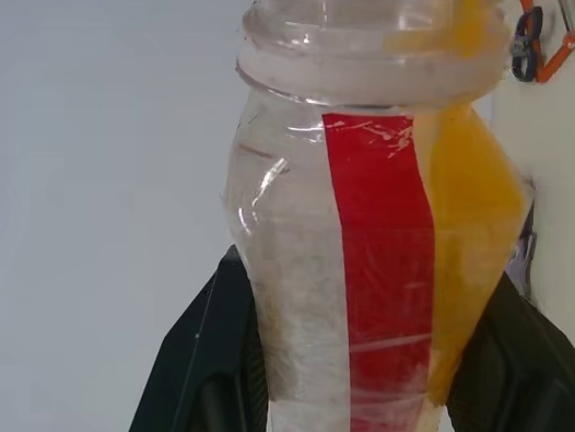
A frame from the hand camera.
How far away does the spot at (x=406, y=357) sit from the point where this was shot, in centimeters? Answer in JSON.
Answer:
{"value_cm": 6.5}
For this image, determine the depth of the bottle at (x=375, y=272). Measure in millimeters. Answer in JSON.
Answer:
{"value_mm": 59}
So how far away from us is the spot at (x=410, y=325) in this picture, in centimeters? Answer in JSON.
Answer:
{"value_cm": 6.2}
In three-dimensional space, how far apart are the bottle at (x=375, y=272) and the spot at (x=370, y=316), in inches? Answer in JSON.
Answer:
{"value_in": 0.3}
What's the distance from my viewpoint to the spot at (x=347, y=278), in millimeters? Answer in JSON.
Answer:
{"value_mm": 60}
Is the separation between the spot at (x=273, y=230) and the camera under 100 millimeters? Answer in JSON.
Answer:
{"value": true}
